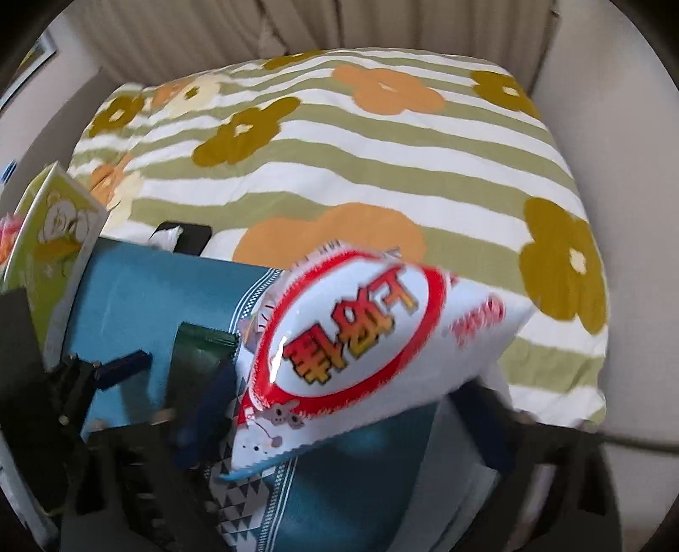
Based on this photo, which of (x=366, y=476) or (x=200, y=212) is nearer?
(x=366, y=476)

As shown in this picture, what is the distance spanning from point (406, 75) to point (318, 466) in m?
0.840

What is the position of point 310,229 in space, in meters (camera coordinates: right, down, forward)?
(-0.041, -0.083, 0.357)

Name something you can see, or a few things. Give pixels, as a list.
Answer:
- red oval label (374, 339)

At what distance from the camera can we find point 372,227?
369 mm

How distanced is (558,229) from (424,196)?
0.887 feet

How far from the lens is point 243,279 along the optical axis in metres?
0.193

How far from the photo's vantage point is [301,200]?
0.370 m

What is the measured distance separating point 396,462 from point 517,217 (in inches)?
16.59

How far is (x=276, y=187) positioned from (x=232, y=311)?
0.270m

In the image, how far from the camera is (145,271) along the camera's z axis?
0.663ft

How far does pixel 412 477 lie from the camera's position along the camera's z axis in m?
0.117

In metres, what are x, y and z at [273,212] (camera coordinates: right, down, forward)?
(-0.097, -0.111, 0.359)

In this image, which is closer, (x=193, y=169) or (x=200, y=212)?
(x=200, y=212)

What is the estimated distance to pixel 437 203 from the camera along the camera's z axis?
38.1 centimetres

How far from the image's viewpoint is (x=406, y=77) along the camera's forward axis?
529mm

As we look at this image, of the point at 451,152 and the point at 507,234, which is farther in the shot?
the point at 451,152

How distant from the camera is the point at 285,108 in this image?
47.5cm
